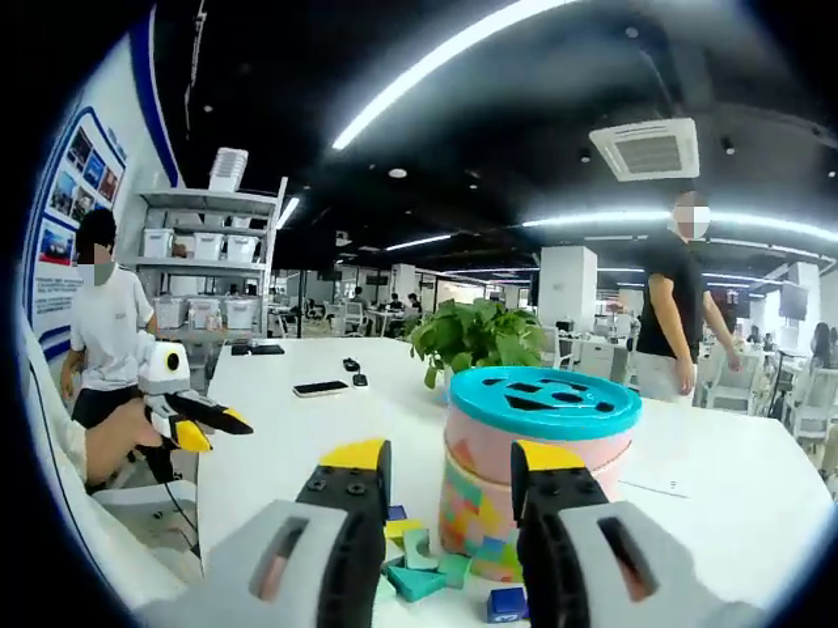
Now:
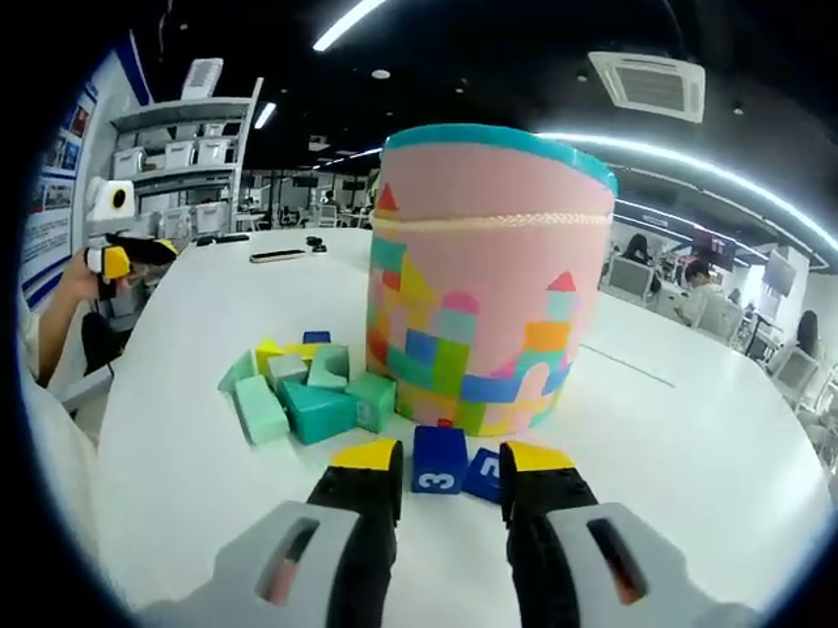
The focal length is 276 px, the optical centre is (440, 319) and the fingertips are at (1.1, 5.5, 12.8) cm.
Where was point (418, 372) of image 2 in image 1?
[488, 552]
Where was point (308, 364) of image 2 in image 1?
[401, 546]
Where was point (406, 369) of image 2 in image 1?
[479, 550]
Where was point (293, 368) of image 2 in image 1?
[393, 553]
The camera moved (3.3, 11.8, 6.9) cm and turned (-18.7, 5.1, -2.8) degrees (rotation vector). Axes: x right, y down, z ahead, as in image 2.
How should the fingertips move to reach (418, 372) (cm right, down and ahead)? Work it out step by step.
In image 1: (488, 552)
Lens distortion: too large to triangulate
Depth by eye ≈ 18.0 cm
Right of the camera = (x - centre x) * depth / focal length = (418 - 440) * 18.0 / 276 = -1.4 cm
Down from the camera = (y - centre y) * depth / focal length = (372 - 319) * 18.0 / 276 = 3.5 cm
Offset = (right, down, depth) - fingertips = (-1.4, 3.5, 18.0) - (1.1, 5.5, 12.8) = (-2.5, -2.0, 5.2) cm
If I closed now, would that point be between the fingertips? no
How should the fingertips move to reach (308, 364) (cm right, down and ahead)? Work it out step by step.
In image 1: (401, 546)
Lens distortion: large, but it mostly cancels out here
Corrected for the turn = (401, 546) rotated by (18.7, -5.1, 2.8) degrees = (377, 424)
Shift in x = 377 - 308 = 69 px
Pixels from centre = 377 - 440 = -63 px
Depth = (focal length * move right - pixels from centre * move ahead) / shift = (276 * 3.3 - (-63) * 6.9) / 69 = (910.8 - (-434.7)) / 69 = 1345.5 / 69 = 19.5 cm
Right of the camera ≈ -10.3 cm
Down from the camera ≈ 3.5 cm
Offset = (right, down, depth) - fingertips = (-10.3, 3.5, 19.5) - (1.1, 5.5, 12.8) = (-11.4, -2.0, 6.7) cm
If I closed now, would that point be between the fingertips? no
